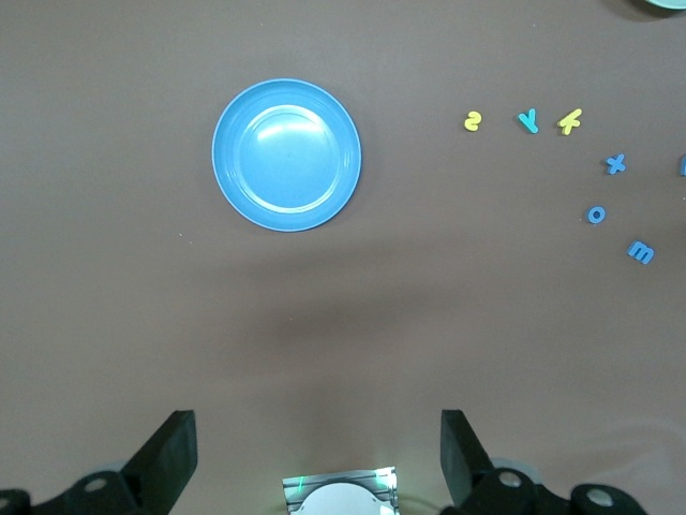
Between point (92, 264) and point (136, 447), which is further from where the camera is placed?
point (136, 447)

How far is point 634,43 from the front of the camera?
552 millimetres

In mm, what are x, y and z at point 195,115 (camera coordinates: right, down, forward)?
(-203, -198, 557)

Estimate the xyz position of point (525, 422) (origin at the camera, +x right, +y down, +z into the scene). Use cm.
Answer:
(30.3, 27.0, 69.7)

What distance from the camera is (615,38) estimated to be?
1.804 feet

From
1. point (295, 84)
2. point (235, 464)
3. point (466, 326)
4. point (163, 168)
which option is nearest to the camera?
point (295, 84)

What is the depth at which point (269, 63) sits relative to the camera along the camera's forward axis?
54.5 cm

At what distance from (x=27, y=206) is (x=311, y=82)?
1.425ft

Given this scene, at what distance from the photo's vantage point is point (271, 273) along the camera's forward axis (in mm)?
616

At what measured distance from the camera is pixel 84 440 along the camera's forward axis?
677 mm

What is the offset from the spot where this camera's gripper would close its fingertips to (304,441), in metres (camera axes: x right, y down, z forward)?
(-0.059, 0.237, 0.527)

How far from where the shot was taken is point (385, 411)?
0.682 metres

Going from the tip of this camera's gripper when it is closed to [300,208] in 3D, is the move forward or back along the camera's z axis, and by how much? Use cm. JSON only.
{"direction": "forward", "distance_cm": 42.1}

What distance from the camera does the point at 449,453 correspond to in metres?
0.138

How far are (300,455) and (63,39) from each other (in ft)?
2.284

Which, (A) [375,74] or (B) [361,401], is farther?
(B) [361,401]

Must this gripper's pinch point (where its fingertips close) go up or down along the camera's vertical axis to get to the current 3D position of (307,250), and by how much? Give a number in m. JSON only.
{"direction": "up", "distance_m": 0.079}

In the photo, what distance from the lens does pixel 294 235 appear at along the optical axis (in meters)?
0.603

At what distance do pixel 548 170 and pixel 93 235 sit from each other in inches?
25.95

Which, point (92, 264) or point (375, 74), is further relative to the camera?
point (92, 264)

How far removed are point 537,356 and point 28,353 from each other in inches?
31.47

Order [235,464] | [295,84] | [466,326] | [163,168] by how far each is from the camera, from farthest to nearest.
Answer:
[235,464], [466,326], [163,168], [295,84]

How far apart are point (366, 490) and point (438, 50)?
2.291ft

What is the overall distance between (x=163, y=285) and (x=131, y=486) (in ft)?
1.802

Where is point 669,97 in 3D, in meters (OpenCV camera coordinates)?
(0.448, -0.229, 0.572)

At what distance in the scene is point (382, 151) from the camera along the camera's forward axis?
1.896 ft

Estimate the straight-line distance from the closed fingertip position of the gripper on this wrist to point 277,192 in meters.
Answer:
0.452
